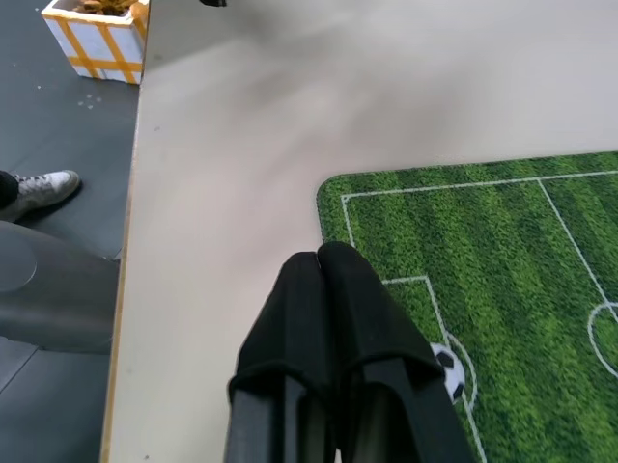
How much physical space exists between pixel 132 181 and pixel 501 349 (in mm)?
172

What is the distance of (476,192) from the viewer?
0.181 meters

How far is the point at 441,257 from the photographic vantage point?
16.1 centimetres

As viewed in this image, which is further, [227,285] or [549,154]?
[549,154]

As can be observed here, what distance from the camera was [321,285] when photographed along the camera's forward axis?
7.5cm

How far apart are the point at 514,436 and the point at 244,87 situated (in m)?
0.207

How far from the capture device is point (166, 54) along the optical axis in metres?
0.230

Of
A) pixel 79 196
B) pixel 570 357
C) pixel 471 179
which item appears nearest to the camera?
pixel 570 357

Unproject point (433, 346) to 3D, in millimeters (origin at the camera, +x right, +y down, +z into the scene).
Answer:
(48, 43, 139)

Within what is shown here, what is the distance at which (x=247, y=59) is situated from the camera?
23.2 cm

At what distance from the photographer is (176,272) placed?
153 millimetres

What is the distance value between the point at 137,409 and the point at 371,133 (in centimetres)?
16.7

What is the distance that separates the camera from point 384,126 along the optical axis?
21.1 centimetres

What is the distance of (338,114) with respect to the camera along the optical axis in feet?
0.700

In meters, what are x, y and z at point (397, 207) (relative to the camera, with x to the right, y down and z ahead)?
(0.043, -0.011, 0.174)

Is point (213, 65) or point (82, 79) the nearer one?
point (213, 65)

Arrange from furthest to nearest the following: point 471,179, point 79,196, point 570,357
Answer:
1. point 79,196
2. point 471,179
3. point 570,357

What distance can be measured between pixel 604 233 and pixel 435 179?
0.260 ft

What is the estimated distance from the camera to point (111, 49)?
3.162ft

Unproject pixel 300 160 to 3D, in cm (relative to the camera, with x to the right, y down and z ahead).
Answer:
(-0.2, -3.5, 19.0)

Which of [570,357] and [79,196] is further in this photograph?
[79,196]

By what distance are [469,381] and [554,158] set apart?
0.130 metres

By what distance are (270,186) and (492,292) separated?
0.107 m
